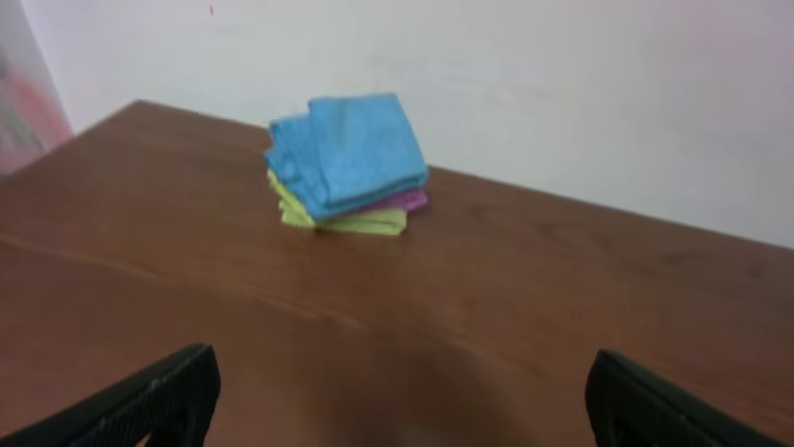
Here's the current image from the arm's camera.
Q: Is the fingertip distance to the light-green cloth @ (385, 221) shorter than 30 cm? (Y/N)
A: N.
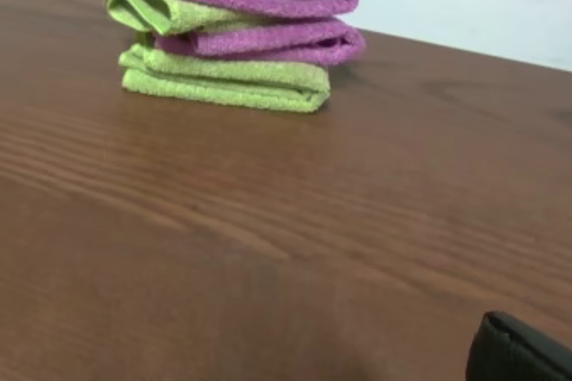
Q: Is the fingertip distance to the light-green cloth @ (280, 87) shorter than 25 cm? (Y/N)
A: N.
